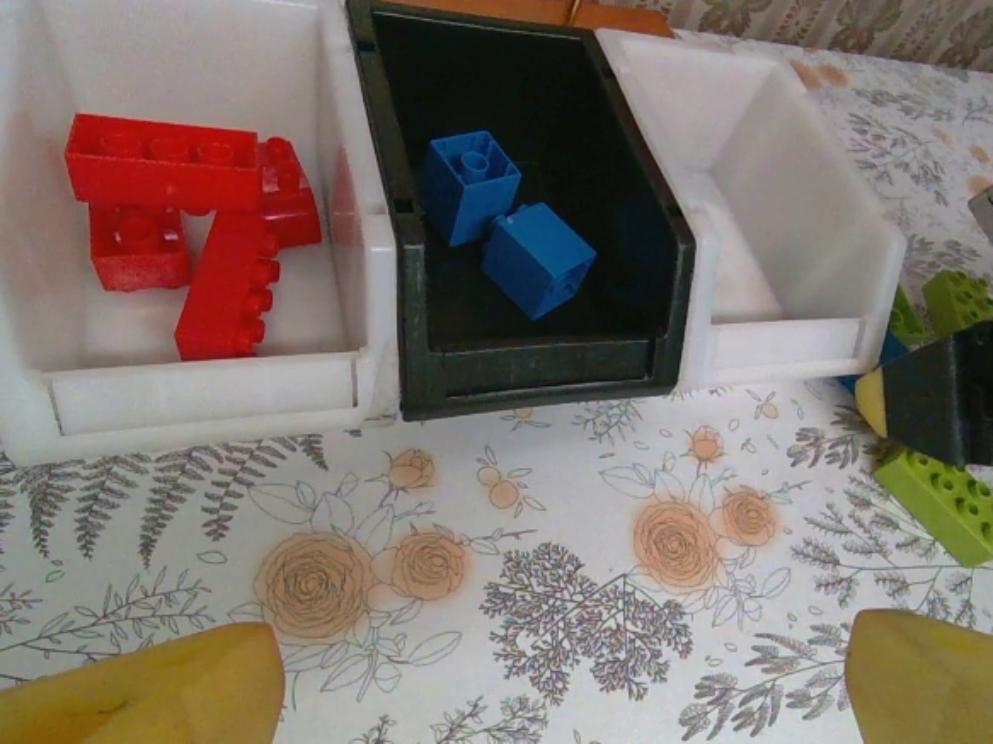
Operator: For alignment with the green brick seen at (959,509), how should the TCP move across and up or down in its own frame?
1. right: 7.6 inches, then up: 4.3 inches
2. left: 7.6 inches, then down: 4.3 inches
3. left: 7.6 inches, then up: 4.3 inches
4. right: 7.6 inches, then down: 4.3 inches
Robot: 4. right: 7.6 inches, then down: 4.3 inches
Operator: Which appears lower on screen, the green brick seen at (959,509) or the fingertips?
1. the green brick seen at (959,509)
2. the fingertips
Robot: 2. the fingertips
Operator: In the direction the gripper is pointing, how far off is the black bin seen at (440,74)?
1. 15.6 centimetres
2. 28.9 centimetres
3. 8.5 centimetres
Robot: 2. 28.9 centimetres
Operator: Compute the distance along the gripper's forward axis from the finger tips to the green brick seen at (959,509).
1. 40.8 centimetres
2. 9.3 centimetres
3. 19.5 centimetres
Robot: 3. 19.5 centimetres
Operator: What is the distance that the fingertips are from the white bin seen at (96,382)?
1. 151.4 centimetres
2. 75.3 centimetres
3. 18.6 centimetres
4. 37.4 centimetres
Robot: 3. 18.6 centimetres
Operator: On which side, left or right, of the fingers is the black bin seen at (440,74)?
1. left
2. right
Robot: 1. left
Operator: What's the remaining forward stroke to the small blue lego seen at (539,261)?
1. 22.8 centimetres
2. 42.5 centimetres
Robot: 1. 22.8 centimetres
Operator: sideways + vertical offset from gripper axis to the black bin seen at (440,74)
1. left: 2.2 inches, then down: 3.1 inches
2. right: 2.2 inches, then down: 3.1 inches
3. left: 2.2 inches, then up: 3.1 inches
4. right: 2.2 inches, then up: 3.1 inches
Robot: 3. left: 2.2 inches, then up: 3.1 inches
